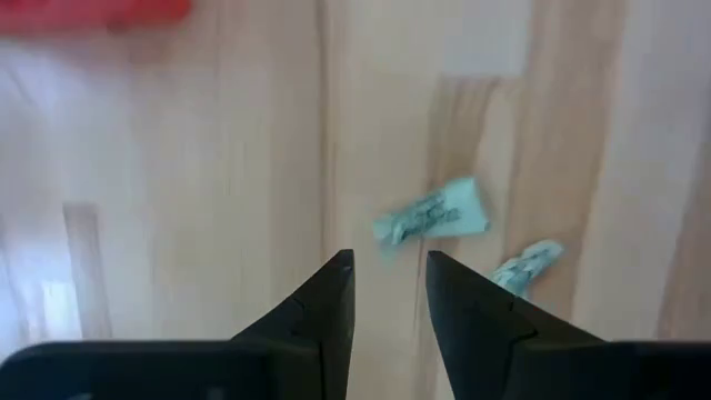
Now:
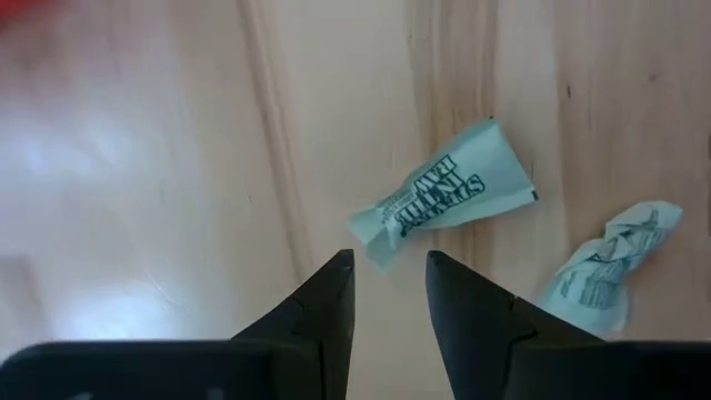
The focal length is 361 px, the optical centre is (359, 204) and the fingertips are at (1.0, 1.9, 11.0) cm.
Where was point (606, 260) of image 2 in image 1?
[519, 271]
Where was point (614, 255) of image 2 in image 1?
[525, 268]
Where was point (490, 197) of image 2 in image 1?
[461, 223]
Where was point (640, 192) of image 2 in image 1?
[545, 233]
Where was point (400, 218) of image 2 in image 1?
[404, 226]
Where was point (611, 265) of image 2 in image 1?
[522, 274]
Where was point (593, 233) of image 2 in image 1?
[516, 254]
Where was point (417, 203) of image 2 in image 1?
[416, 219]
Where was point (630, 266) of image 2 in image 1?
[531, 276]
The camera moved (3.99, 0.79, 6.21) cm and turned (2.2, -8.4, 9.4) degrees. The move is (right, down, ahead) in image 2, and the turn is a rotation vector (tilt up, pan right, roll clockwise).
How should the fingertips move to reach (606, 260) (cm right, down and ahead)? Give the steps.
In image 1: (519, 271)
Lens distortion: small
With the camera's turn undone = (519, 271) rotated by (-2.2, 8.4, -9.4) degrees = (600, 257)
Disparity in x = 600 − 606 = -6 px, too small to triangulate
Depth ≈ 11.2 cm
Right of the camera ≈ 7.8 cm
Down from the camera ≈ 1.8 cm
From the fingertips = (right, down, depth) − fingertips = (7.8, 1.8, 11.2) − (1.0, 1.9, 11.0) = (6.8, -0.1, 0.2) cm
Between the fingers? no
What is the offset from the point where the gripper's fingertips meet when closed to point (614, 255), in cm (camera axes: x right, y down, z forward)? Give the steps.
In image 1: (525, 268)
Lens distortion: small
With the camera's turn undone = (525, 268) rotated by (-2.2, 8.4, -9.4) degrees = (606, 253)
Disparity in x = 606 − 614 = -8 px, too small to triangulate
Depth ≈ 10.9 cm
Right of the camera = (x − centre x) × depth ÷ focal length = (614 − 359) × 10.9 ÷ 361 = 7.7 cm
Down from the camera = (y − centre y) × depth ÷ focal length = (255 − 204) × 10.9 ÷ 361 = 1.5 cm
From the fingertips = (right, down, depth) − fingertips = (7.7, 1.5, 10.9) − (1.0, 1.9, 11.0) = (6.7, -0.4, -0.1) cm
Between the fingers? no
